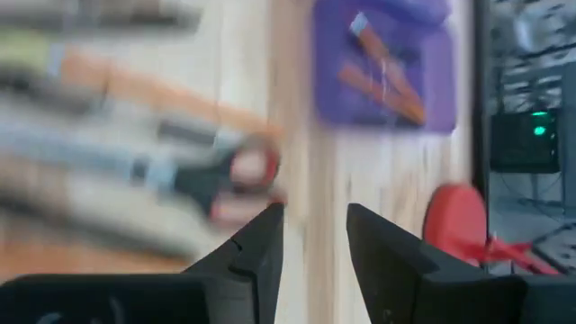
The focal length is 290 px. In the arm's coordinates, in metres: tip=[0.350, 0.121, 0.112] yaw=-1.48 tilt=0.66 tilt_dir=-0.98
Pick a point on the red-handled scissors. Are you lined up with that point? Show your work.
Red-handled scissors: at (225, 175)
Going straight down, the gripper lands at: (206, 181)
Offset right in the image ≈ 0.014 m
Offset up in the image ≈ 0.003 m
Image right, in the arm's axes = (cos(yaw), sin(yaw)) = (cos(-1.48), sin(-1.48)) = (0.091, -0.996)
Image up, in the arm's axes = (-sin(yaw), cos(yaw)) = (0.996, 0.091)
Move = offset right · image right + offset up · image up = 0.014 · (0.091, -0.996) + 0.003 · (0.996, 0.091) = (0.004, -0.014) m
Goal = tip + move = (0.350, 0.121) + (0.004, -0.014) = (0.354, 0.107) m
Length of the move = √(0.004² + (-0.014)²) = 0.015 m
Lined up (within 0.02 m)? 0.015 < 0.02, so yes
